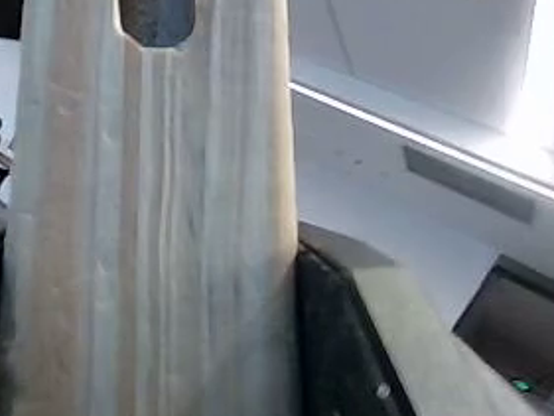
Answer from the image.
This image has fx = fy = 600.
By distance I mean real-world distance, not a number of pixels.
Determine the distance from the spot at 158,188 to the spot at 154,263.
Around 11 mm.
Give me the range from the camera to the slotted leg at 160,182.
The slotted leg at 160,182 sits about 85 mm away.
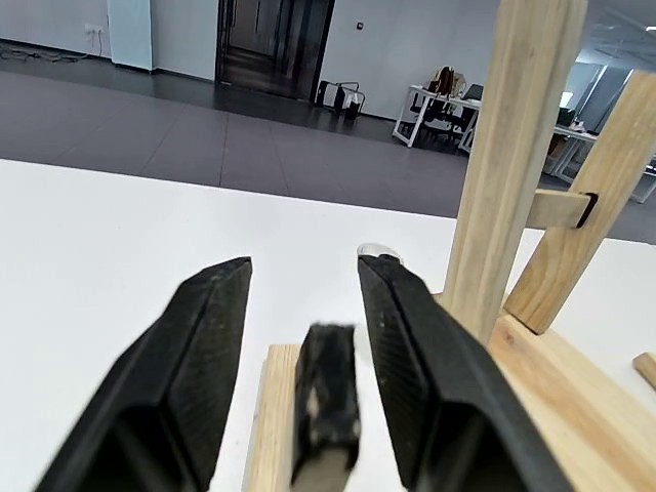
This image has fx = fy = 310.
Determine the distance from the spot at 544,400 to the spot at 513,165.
Around 174 mm.
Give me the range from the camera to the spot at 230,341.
The spot at 230,341 sits about 80 mm away.
